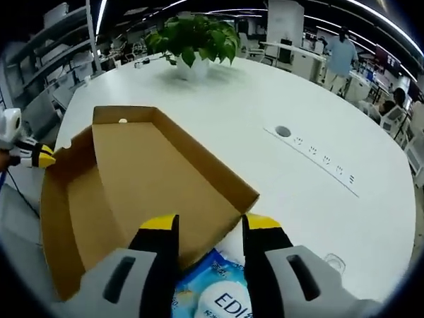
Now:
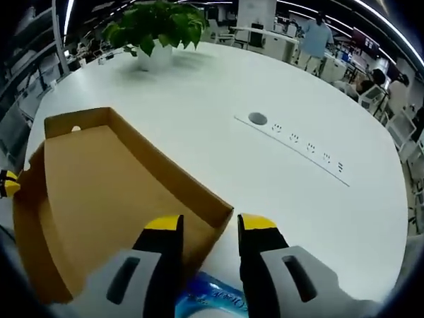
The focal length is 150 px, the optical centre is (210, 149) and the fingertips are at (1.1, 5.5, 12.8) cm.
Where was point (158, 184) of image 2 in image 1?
[199, 175]
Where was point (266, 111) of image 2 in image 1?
[291, 124]
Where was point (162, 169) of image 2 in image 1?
[206, 163]
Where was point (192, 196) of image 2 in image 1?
[227, 184]
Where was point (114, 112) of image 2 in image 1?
[160, 112]
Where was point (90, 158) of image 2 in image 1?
[138, 146]
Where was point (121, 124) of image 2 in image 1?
[168, 122]
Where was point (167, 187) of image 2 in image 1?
[206, 178]
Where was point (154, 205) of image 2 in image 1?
[193, 193]
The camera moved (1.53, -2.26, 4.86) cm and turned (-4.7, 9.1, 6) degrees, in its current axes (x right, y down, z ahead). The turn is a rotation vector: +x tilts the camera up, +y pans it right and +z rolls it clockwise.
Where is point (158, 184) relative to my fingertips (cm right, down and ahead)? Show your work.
Same point in image 1: (199, 175)
Lens distortion: too large to triangulate
Depth by eye ≈ 18.9 cm
Right of the camera ≈ -6.9 cm
Down from the camera ≈ 4.6 cm
From the fingertips = (right, down, depth) − fingertips = (-6.9, 4.6, 18.9) − (1.1, 5.5, 12.8) = (-8.0, -0.9, 6.1) cm
Between the fingers? no
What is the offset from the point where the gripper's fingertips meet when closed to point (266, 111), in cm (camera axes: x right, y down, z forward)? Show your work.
Same point in image 1: (291, 124)
Lens distortion: too large to triangulate
Depth by eye ≈ 31.7 cm
Right of the camera ≈ 13.0 cm
Down from the camera ≈ -8.9 cm
From the fingertips = (right, down, depth) − fingertips = (13.0, -8.9, 31.7) − (1.1, 5.5, 12.8) = (11.9, -14.4, 18.9) cm
Between the fingers? no
